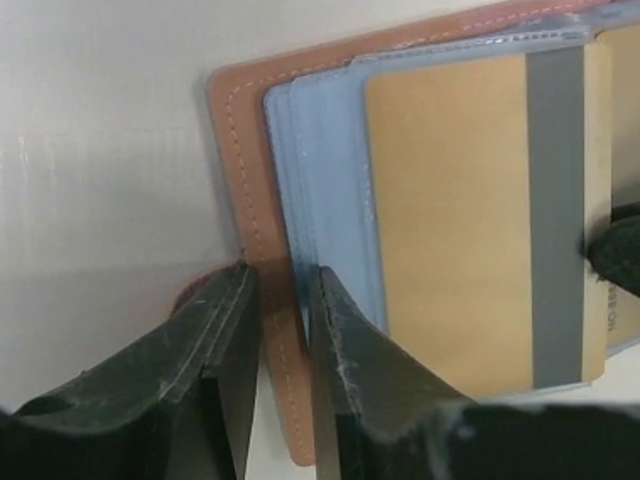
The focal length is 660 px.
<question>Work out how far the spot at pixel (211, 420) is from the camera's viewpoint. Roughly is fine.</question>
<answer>Roughly 9 cm from the viewpoint.</answer>
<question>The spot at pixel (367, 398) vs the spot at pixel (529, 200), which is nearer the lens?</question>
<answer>The spot at pixel (367, 398) is nearer.</answer>
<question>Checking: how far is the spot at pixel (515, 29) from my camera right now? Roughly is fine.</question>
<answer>The spot at pixel (515, 29) sits about 15 cm away.</answer>
